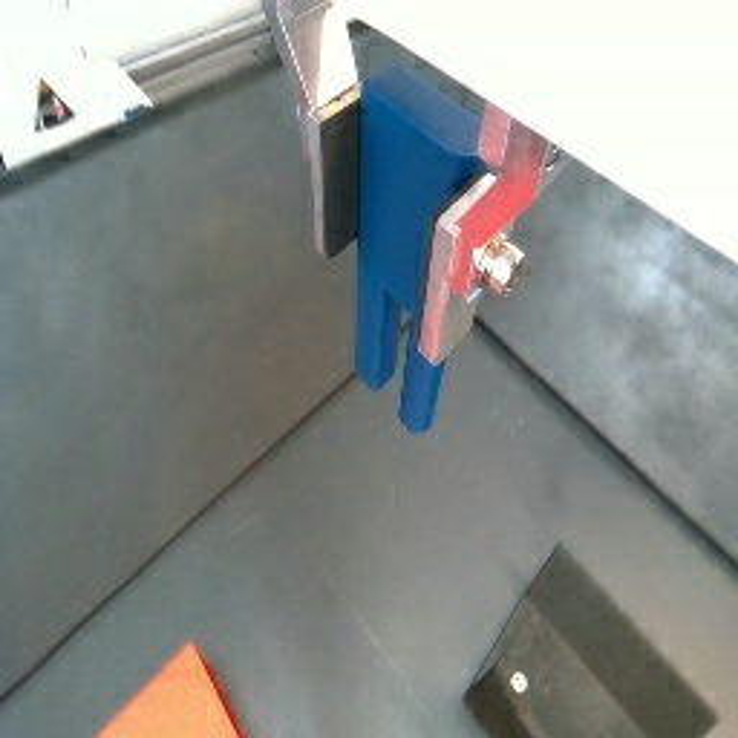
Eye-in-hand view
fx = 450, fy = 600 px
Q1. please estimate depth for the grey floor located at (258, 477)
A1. 15.0 inches

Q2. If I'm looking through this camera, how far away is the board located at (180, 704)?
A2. 10.2 inches

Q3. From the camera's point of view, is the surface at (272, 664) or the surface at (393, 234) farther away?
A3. the surface at (272, 664)

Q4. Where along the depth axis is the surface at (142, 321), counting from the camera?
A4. 12.8 inches

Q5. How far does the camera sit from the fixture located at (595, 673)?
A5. 12.7 inches

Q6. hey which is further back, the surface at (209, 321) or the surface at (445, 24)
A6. the surface at (209, 321)

